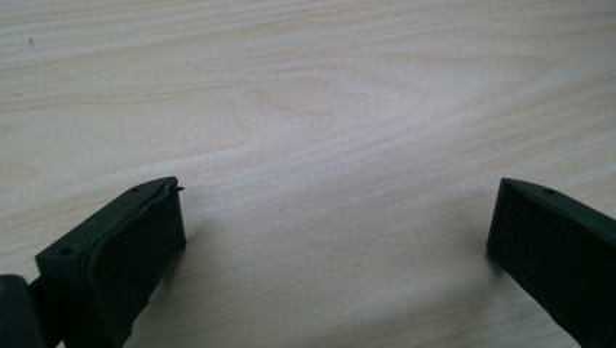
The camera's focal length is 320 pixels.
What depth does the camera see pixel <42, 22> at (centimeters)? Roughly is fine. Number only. 14
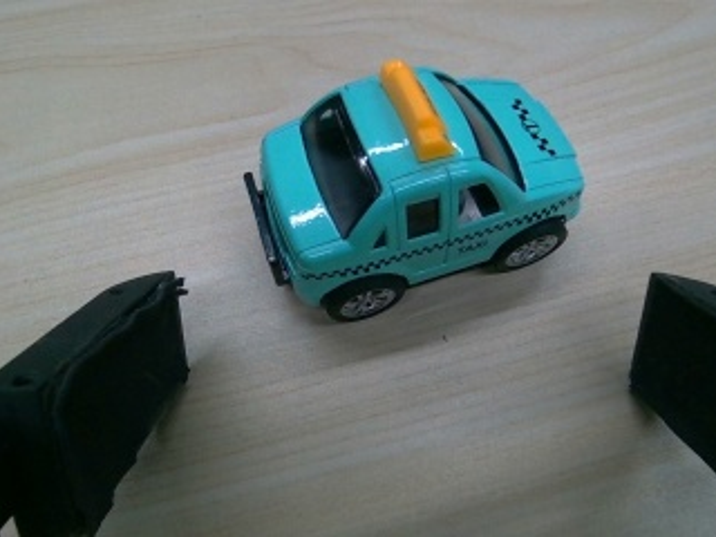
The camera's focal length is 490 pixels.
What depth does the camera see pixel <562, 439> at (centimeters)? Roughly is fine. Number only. 9
